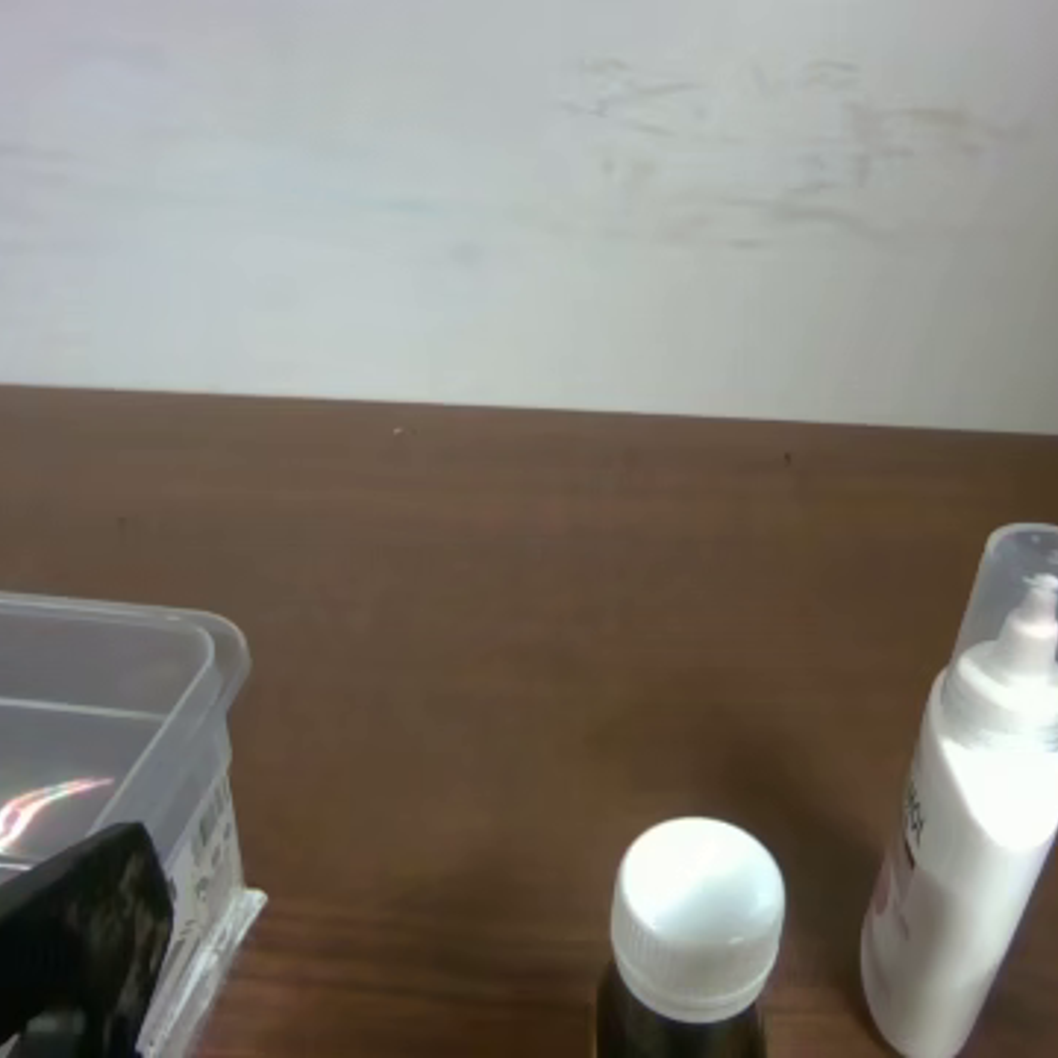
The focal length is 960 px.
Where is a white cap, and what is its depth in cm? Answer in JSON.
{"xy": [700, 900], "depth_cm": 16.1}
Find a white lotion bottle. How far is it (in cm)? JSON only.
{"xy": [988, 783], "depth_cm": 21.1}
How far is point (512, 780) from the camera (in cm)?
33.6
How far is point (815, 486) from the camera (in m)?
0.553
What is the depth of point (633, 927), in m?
0.159
